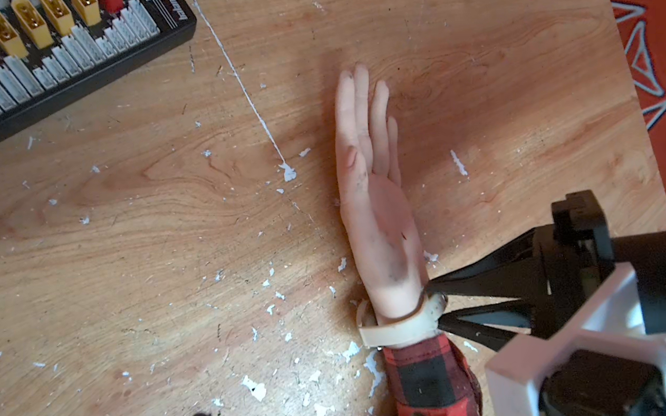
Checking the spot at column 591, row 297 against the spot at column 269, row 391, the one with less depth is the spot at column 591, row 297.
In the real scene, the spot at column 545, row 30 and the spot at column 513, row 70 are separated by 86mm, point to point.
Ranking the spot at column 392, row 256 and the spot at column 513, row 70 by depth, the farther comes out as the spot at column 513, row 70.
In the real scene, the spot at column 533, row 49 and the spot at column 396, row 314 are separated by 343mm, point to point.
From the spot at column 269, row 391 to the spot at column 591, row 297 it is 191mm.
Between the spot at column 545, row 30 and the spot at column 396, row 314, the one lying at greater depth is the spot at column 545, row 30.
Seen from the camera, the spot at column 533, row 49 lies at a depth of 426mm.
